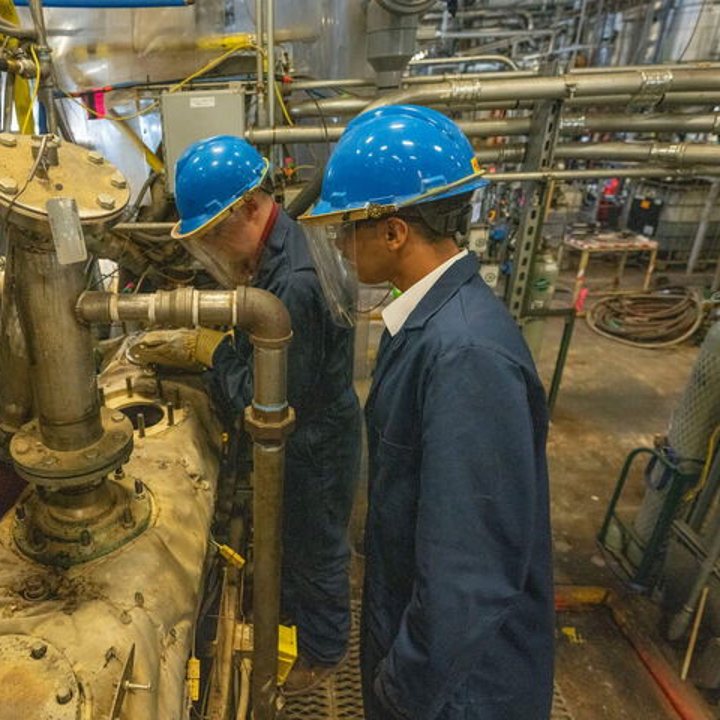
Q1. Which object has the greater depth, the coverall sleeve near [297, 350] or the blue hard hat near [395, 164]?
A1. Probably the coverall sleeve.

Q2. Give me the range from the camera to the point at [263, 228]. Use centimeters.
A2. That's 154.9 cm.

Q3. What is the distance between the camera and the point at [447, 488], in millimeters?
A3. The depth is 967 mm.

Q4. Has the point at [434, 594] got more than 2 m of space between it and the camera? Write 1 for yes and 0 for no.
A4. 0

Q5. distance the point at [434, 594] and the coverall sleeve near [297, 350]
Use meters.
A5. It's about 0.688 m.

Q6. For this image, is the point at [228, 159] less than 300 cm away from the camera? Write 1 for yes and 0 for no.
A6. 1

